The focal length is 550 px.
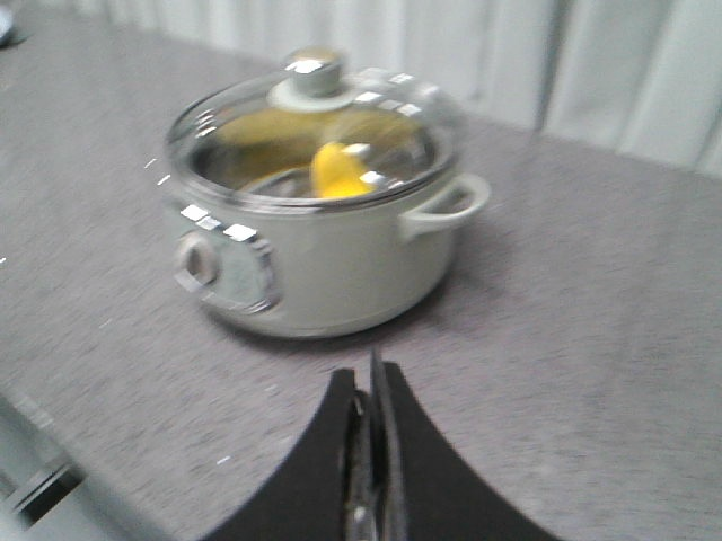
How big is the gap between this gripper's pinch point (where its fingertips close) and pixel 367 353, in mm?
336

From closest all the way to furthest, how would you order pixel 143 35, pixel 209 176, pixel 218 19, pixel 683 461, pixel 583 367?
1. pixel 683 461
2. pixel 583 367
3. pixel 209 176
4. pixel 218 19
5. pixel 143 35

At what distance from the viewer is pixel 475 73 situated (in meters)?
0.76

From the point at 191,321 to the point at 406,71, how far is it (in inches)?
20.46

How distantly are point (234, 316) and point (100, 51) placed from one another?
2.707 feet

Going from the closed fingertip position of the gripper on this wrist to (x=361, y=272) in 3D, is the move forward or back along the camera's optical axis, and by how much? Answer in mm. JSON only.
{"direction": "forward", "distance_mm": 286}

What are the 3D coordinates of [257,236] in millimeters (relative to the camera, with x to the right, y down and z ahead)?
(-68, -15, 380)

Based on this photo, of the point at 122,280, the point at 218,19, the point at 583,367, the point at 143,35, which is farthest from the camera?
the point at 143,35

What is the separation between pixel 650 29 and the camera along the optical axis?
62.6 centimetres

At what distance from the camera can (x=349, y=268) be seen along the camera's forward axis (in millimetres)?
397

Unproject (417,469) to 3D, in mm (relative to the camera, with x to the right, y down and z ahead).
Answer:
(8, 29, 76)

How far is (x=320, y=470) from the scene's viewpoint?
7.6 centimetres

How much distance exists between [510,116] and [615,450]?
1.657 feet

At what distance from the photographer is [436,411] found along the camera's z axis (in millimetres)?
404

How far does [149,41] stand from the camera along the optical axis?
1.08 metres

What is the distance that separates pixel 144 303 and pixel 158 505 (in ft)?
0.65

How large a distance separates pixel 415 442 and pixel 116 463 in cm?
35.7

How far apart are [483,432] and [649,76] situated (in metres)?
0.49

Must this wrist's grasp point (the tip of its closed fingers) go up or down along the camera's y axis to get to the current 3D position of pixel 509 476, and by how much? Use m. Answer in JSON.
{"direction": "down", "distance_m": 0.111}

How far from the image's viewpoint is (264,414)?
15.94 inches

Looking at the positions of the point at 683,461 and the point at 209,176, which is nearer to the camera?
the point at 683,461

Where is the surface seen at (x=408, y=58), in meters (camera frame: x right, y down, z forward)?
(0.074, -0.288, 0.804)

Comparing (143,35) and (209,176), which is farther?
(143,35)

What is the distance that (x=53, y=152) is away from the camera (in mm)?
731

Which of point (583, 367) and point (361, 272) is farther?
point (583, 367)

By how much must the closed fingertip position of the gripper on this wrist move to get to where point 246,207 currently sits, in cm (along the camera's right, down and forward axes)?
(-7.8, -6.5, 25.8)

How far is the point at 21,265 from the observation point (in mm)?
545
